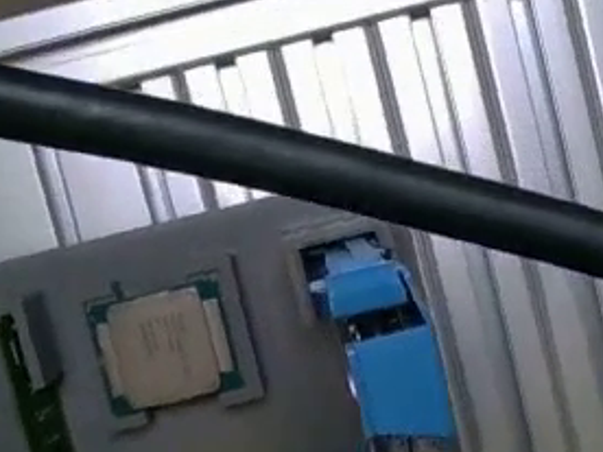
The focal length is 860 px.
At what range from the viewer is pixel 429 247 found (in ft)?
1.134

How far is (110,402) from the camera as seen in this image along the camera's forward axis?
0.337m

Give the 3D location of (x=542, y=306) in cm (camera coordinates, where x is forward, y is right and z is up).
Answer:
(34.6, 9.9, -3.3)

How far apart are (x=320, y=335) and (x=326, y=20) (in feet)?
0.410

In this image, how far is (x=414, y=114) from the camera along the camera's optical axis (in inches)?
13.50

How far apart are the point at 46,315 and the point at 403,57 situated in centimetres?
17.4

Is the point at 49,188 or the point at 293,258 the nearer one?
the point at 293,258

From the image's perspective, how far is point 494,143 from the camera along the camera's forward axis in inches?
13.49

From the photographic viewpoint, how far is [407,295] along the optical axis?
19.4 cm

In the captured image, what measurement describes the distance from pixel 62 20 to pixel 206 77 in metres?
0.061

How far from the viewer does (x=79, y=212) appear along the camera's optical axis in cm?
34.8

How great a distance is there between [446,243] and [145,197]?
0.401ft

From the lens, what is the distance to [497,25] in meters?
0.341

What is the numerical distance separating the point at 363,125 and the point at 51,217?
0.427 feet

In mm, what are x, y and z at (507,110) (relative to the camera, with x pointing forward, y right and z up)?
(342, 83, 46)

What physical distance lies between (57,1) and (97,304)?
3.140 ft

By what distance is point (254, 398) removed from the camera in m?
0.338

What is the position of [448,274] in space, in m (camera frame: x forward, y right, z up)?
(0.345, 0.060, -0.019)

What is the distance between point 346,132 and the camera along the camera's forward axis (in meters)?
0.346
